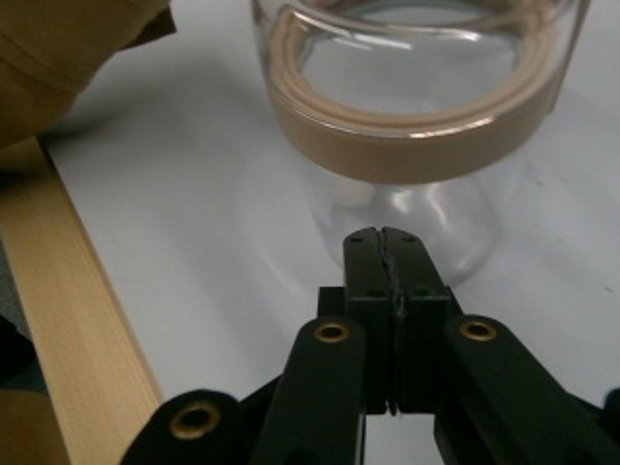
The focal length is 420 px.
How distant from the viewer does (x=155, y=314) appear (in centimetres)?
18.2

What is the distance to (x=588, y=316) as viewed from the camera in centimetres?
14.9

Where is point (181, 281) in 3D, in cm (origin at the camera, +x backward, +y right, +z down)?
(-18.9, -5.6, 2.2)

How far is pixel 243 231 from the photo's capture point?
196 millimetres

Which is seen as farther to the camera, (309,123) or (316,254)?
(316,254)

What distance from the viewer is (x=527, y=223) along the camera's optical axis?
0.172m

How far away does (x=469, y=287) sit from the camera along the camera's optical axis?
16.3 centimetres

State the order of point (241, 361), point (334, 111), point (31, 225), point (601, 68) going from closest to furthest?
1. point (334, 111)
2. point (241, 361)
3. point (601, 68)
4. point (31, 225)

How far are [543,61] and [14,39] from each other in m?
0.196

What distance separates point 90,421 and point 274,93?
0.496 ft

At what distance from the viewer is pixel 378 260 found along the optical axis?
9.0cm

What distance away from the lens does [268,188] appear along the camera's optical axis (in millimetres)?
206

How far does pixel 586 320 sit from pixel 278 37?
0.474ft

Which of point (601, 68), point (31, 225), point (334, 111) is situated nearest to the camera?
point (334, 111)

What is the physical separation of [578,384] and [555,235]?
6.0cm

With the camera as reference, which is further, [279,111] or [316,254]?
[316,254]

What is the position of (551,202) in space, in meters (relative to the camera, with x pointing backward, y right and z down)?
(-0.175, 0.105, -0.013)

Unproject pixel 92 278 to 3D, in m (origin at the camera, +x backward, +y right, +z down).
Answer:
(-0.208, -0.103, 0.022)

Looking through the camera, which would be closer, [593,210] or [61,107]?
[593,210]

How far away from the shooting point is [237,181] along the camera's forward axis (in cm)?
21.1

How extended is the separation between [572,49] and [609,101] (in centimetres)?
3.6

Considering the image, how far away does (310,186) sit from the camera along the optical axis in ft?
0.661

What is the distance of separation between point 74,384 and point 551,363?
0.622 feet
